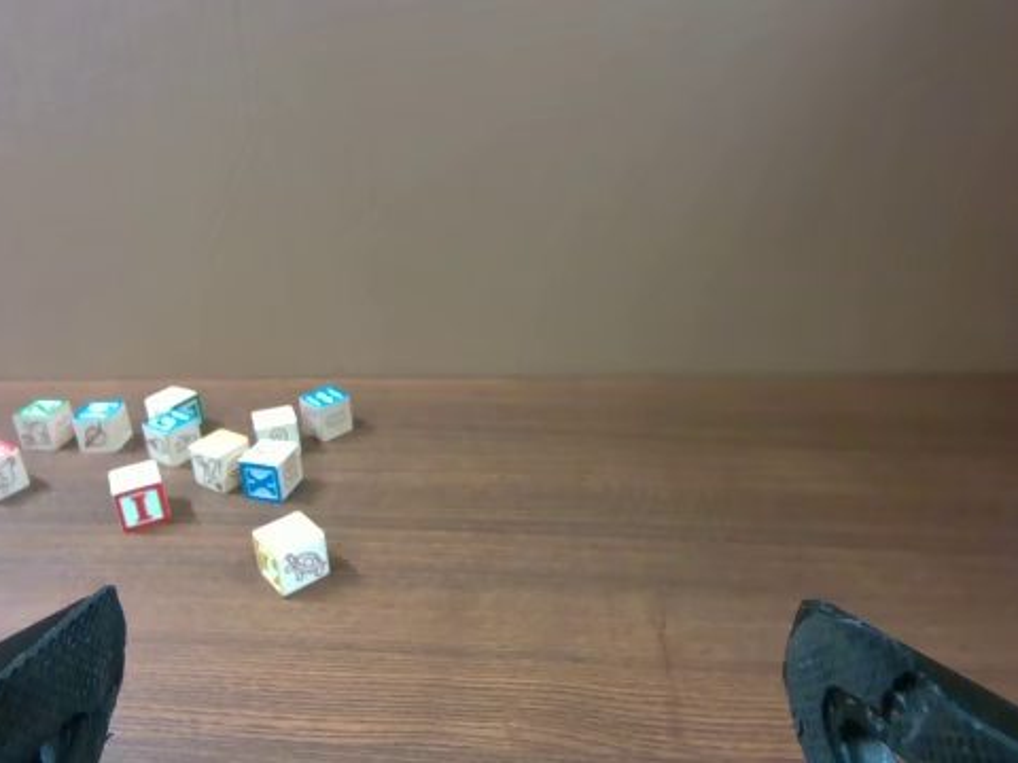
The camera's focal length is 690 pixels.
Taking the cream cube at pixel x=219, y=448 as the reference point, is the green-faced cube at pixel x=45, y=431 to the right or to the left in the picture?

Left

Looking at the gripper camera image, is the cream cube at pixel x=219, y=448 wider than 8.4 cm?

No

